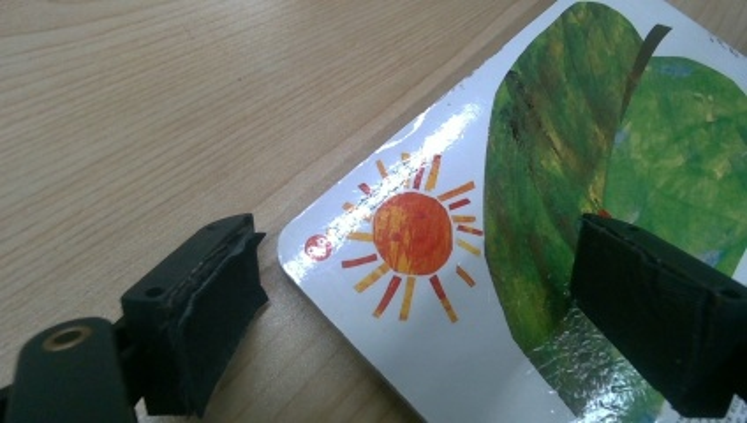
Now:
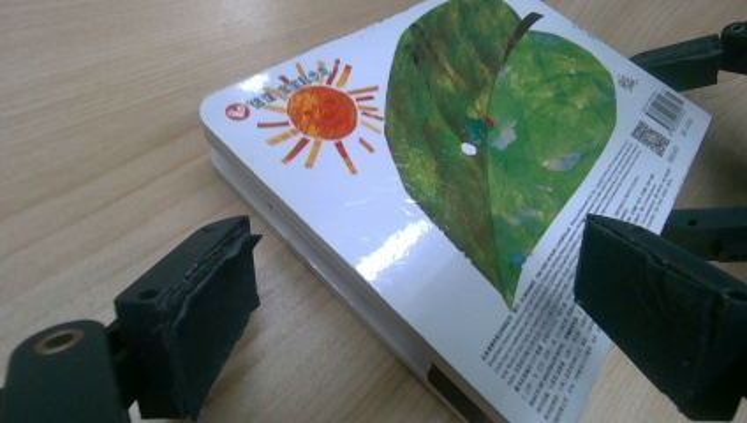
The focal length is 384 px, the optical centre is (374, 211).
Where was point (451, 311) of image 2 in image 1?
out of view
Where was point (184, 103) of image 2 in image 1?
[202, 200]
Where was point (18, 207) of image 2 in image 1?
hidden
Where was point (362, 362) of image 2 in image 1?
out of view
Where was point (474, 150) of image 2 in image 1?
hidden
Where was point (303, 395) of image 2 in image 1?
out of view
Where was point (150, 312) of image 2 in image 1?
on the gripper
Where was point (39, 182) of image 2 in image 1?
hidden
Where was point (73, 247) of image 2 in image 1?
out of view
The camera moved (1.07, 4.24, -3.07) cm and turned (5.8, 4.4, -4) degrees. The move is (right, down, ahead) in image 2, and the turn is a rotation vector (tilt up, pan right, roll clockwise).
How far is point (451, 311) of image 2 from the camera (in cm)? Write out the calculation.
In image 1: out of view, so can't triangulate
Depth by eye ≈ 8.7 cm
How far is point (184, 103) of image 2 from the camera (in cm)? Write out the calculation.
In image 1: (202, 200)
Lens distortion: small
Corrected for the turn = (202, 200) rotated by (-5.8, -4.4, 4) degrees = (165, 226)
Parallax in y = 226 − 103 = 123 px
Pixels from centre = 226 − 211 = 15 px
Depth = (focal length × move down − pixels from centre × move ahead) ÷ parallax = (384 × 4.24 − 15 × (-3.07)) ÷ 123 = (1628.16 − (-46.05)) ÷ 123 = 1674.21 ÷ 123 = 13.6 cm
